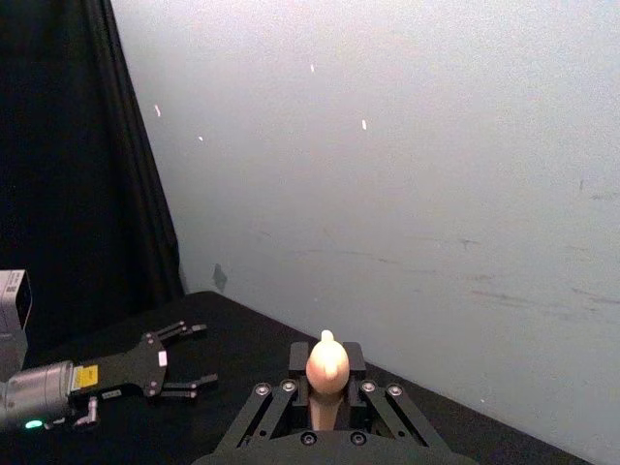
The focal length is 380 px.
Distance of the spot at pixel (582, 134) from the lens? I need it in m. The depth is 0.320 m.
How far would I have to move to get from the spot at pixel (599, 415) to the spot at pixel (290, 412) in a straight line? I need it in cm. Roughly 40.0 cm in a straight line.
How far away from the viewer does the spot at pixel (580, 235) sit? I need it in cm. It's about 34.2 cm away.
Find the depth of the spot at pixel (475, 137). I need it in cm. Around 38.7 cm.
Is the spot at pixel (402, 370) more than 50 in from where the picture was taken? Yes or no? No
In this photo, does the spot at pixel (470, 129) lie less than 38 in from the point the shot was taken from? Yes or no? Yes
